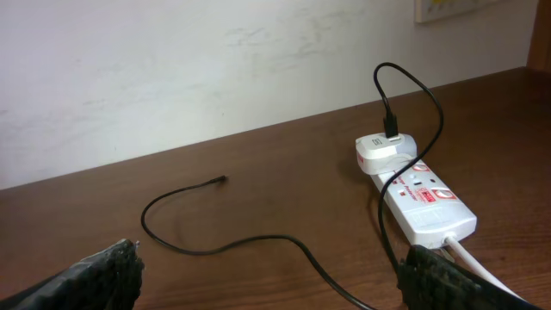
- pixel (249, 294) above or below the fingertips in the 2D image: below
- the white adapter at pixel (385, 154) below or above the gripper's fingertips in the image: above
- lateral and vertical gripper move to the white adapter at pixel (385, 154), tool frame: right 5.3 in and down 2.8 in
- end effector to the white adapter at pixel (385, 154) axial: 9.4 in
